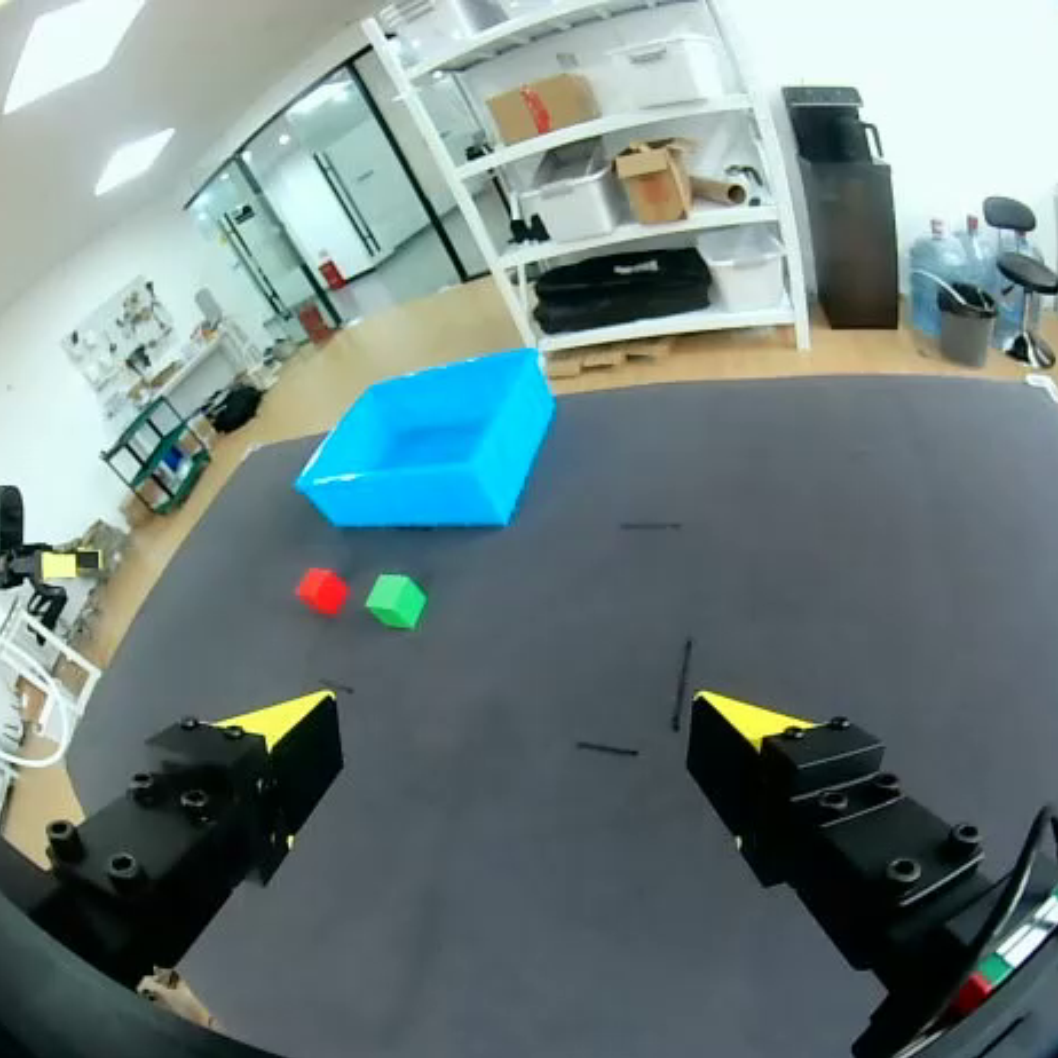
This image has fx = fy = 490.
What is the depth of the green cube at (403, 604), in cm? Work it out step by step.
True size ≈ 4.3 cm
Opposite edges: (372, 588), (421, 613)
Size in the image = √((421 − 372)² + (613 − 588)²) = 55 px
Depth = focal length × true size / size in the image = 490 × 4.3 / 55 = 38.3 cm
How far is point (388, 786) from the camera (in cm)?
28.2
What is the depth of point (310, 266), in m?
3.53
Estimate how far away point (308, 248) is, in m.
3.42
